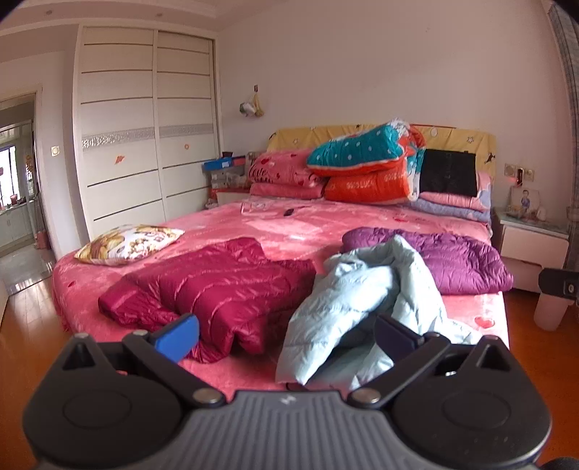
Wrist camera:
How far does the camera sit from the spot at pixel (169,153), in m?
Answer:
Roughly 2.194 m.
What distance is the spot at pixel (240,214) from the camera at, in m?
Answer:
Roughly 1.470 m.
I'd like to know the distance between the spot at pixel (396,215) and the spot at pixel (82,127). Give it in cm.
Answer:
Roughly 227.8 cm.
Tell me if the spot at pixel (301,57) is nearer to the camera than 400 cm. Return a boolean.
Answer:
True
